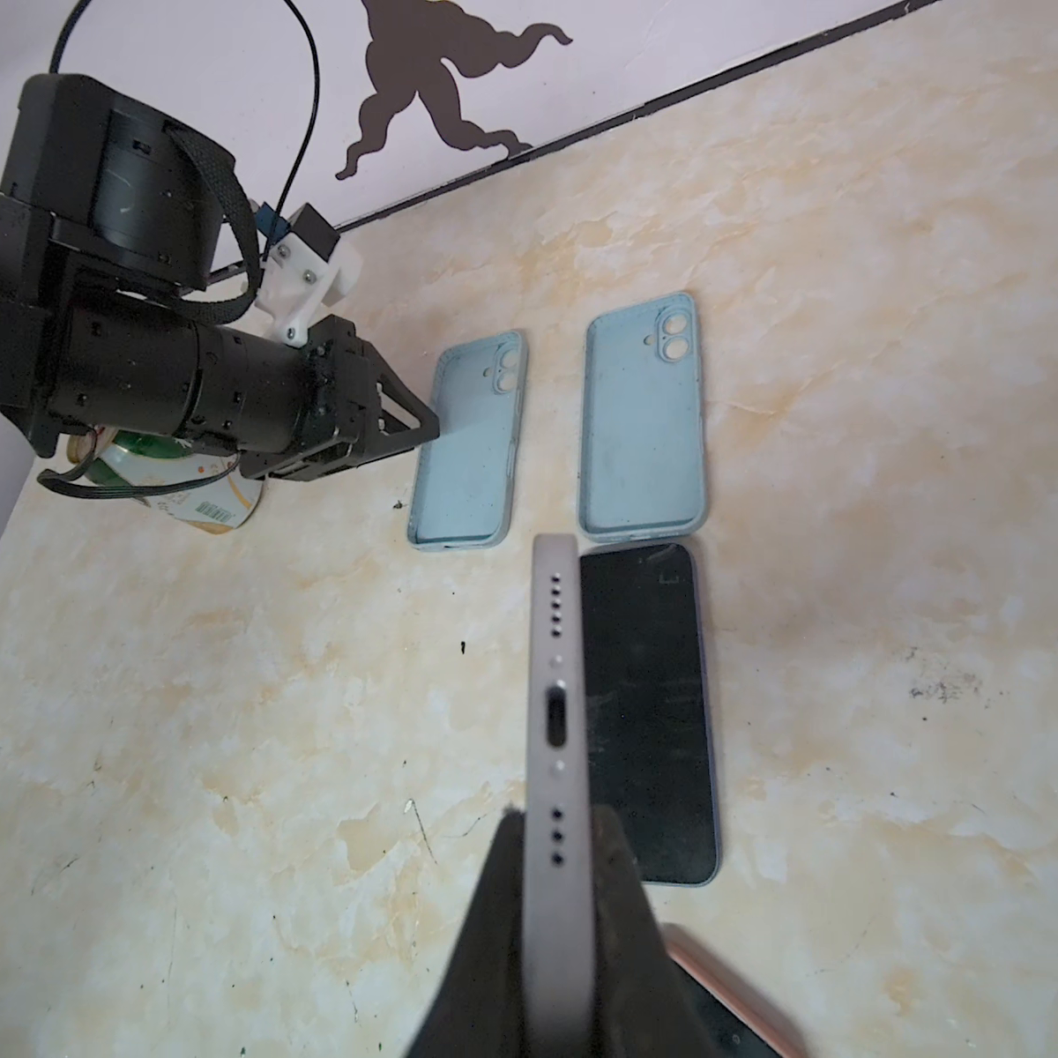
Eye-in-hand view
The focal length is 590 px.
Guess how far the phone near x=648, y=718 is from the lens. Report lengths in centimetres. Approx. 28.6 cm
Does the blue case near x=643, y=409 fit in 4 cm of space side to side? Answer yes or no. No
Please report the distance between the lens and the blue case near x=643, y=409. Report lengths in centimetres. Approx. 36.1 cm
